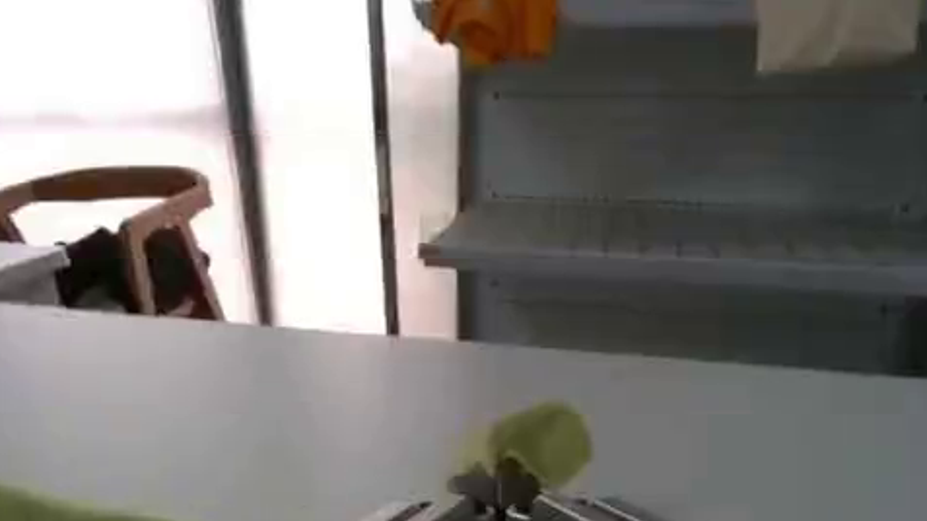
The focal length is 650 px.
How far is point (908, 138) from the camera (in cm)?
117.4
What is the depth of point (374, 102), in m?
0.90
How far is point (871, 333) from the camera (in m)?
1.28
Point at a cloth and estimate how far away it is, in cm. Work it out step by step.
Pixel: (834, 22)
Edges: (758, 25), (918, 25)
Size in pixels = 918 − 758 = 160 px
Actual size ≈ 19.3 cm
Depth = focal length × actual size / size in pixels = 650 × 19.3 / 160 = 78.4 cm
